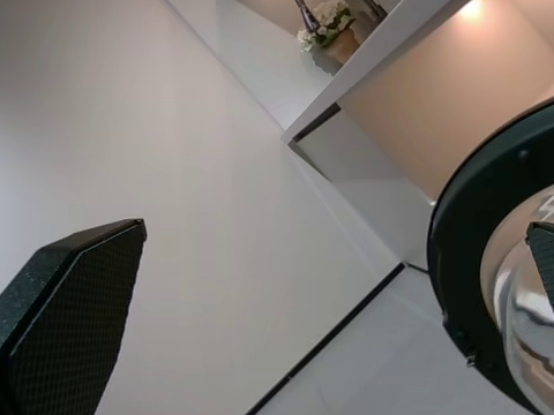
Q: what is distance of the spot at [144, 181] to the camera
A: about 1.70 m
Q: What's the z-distance of the spot at [227, 359] from the camera?
A: about 1.75 m
Q: Estimate the true distance between the spot at [305, 240] and the spot at [15, 137].
A: about 1.14 m
Q: What distance is the spot at [15, 137] from the camera at?
A: about 1.64 m
Q: Could you estimate how far the spot at [244, 233] is from the camera?
A: about 1.75 m
Q: Say the depth of the spot at [305, 240].
A: about 1.79 m
Q: What's the length of the vector from the spot at [144, 181] to the spot at [244, 233]?
A: about 0.42 m
Q: Camera distance of the spot at [206, 347]?
A: about 1.73 m
